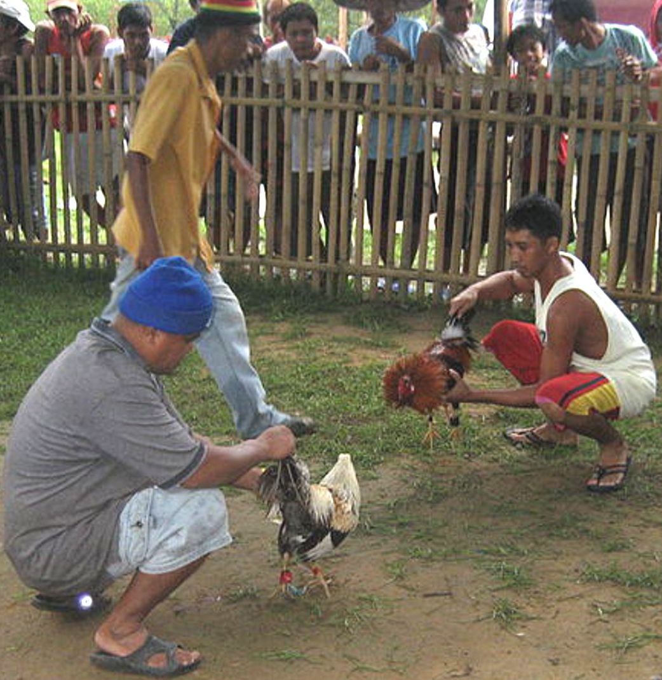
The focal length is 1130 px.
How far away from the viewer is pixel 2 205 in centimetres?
943

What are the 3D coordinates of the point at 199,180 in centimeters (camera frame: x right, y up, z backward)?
(-57, 69, -488)

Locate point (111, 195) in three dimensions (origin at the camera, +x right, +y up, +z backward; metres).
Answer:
(-1.75, 1.15, -8.95)

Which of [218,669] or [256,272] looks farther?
[256,272]

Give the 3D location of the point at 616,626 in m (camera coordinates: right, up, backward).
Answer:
(0.98, -0.98, -3.85)

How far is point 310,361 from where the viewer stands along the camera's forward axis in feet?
22.9

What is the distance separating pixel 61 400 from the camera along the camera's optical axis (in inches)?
133

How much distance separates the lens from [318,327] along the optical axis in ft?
25.6

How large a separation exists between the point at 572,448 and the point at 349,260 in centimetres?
325

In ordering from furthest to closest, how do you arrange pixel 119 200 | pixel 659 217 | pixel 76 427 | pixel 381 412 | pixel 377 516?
1. pixel 119 200
2. pixel 659 217
3. pixel 381 412
4. pixel 377 516
5. pixel 76 427

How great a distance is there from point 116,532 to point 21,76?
6.31 metres

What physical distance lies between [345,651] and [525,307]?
464 cm

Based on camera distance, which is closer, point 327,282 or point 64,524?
point 64,524

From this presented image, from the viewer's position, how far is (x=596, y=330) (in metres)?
4.94

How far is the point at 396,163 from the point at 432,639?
4805 millimetres

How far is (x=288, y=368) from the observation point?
6836 mm

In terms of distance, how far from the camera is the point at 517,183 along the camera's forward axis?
777cm

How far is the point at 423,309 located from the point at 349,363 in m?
1.35

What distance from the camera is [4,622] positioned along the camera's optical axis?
3.96 metres

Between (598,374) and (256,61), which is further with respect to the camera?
(256,61)

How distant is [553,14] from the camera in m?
7.67

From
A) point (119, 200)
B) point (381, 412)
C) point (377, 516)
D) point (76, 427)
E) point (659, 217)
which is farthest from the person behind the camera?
point (119, 200)

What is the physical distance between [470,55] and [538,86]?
3.84ft
